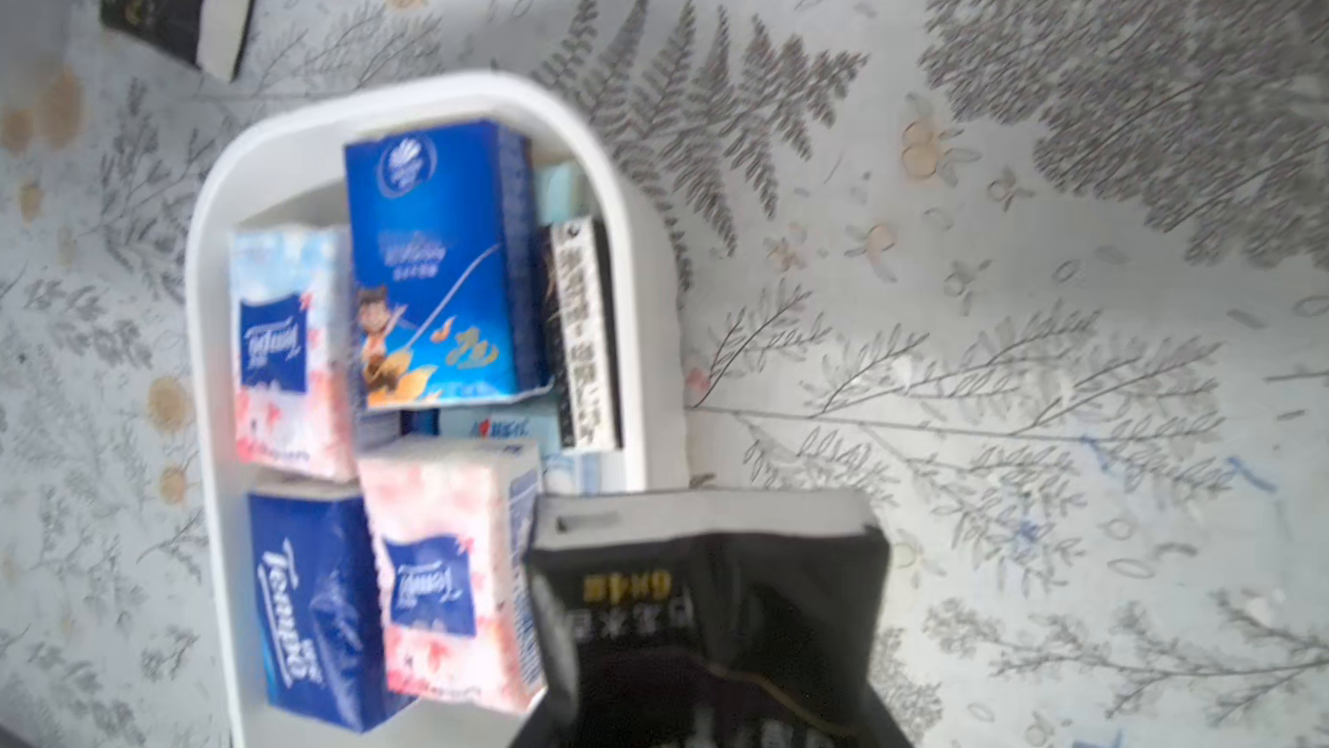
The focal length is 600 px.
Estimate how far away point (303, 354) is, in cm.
18.6
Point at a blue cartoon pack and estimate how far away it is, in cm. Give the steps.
Location: (442, 182)
Endpoints: (355, 272), (537, 257)
Size in pixels = √((537 − 355)² + (272 − 257)²) = 183 px
True size ≈ 5.3 cm
Distance from the camera = focal length × true size ÷ size in pixels = 600 × 5.3 ÷ 183 = 17.4 cm
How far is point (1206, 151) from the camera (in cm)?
16.2
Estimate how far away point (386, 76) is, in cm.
24.4
